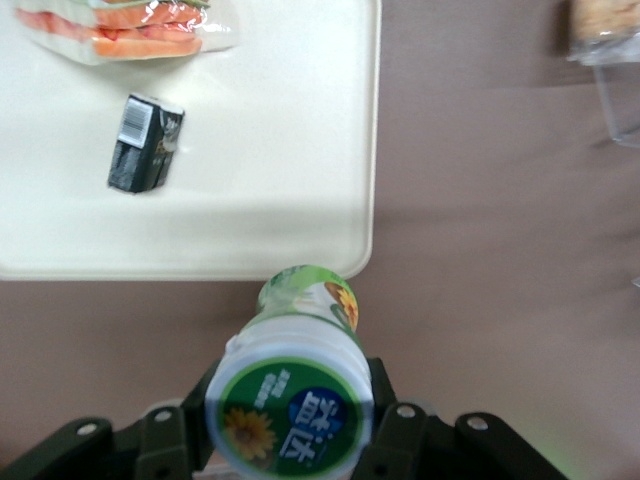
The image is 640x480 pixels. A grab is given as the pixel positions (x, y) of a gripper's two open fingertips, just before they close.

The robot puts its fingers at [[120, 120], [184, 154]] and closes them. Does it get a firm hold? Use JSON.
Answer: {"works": true}

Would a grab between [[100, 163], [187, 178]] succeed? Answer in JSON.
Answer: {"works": true}

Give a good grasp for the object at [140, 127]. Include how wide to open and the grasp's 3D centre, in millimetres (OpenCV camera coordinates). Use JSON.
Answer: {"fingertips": [[108, 125], [190, 166]], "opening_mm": 72, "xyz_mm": [-144, -78, 317]}

